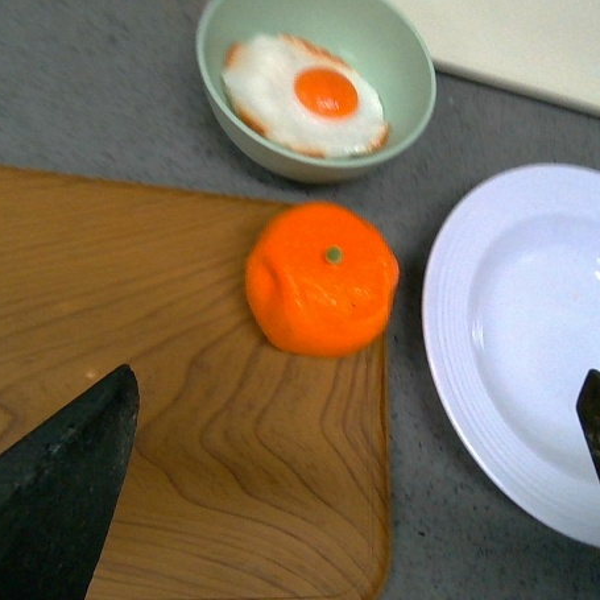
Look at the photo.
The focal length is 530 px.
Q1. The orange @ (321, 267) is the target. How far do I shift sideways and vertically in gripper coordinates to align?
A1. left by 0.3 cm, down by 3.8 cm

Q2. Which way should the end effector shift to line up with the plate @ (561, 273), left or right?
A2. right

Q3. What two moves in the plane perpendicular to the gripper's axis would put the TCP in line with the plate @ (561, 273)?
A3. right by 15.6 cm, down by 9.2 cm

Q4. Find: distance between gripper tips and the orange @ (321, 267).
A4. approx. 13.0 cm

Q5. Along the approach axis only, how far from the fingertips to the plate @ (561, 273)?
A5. approx. 21.9 cm

